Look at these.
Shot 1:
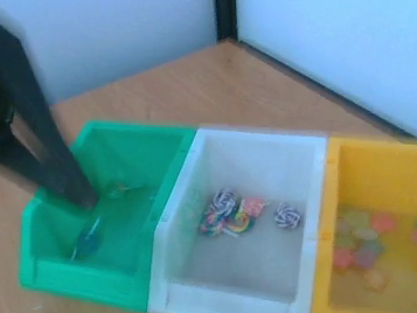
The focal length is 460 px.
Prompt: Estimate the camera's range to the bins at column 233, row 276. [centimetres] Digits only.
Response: 40.7

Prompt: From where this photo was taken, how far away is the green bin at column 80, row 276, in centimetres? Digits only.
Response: 36.6

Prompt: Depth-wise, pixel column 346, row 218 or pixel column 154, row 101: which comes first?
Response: pixel column 346, row 218

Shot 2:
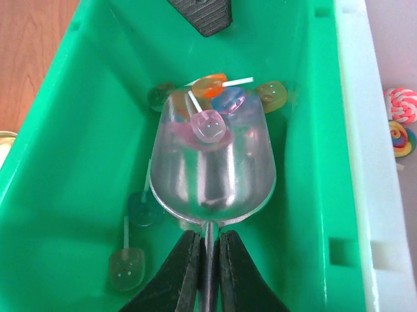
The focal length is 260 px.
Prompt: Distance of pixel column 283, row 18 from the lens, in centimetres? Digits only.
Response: 12.4

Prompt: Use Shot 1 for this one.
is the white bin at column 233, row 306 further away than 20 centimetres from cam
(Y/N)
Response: Y

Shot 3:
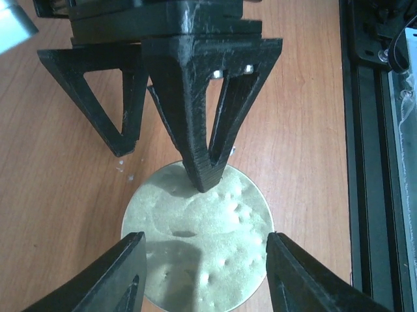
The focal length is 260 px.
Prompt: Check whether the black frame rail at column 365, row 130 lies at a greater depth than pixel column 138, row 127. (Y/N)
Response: Y

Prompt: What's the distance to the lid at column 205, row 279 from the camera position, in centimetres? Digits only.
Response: 12.7

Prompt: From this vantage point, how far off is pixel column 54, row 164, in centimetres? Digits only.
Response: 19.7

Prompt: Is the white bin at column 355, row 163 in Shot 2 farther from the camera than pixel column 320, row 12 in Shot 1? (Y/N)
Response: N

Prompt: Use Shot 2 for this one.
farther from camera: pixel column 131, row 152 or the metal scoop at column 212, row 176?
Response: pixel column 131, row 152

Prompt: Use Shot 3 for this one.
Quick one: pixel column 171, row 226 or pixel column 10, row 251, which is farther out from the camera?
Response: pixel column 10, row 251

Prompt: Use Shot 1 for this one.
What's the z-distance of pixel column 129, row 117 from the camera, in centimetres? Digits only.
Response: 62.5

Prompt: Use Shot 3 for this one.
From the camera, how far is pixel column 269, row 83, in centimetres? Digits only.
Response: 25.7

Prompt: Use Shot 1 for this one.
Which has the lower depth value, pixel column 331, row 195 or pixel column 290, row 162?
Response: pixel column 331, row 195

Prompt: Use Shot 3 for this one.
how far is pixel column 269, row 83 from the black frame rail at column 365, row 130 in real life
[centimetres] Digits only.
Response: 11.2

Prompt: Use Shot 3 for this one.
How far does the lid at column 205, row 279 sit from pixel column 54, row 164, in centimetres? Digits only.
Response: 14.8

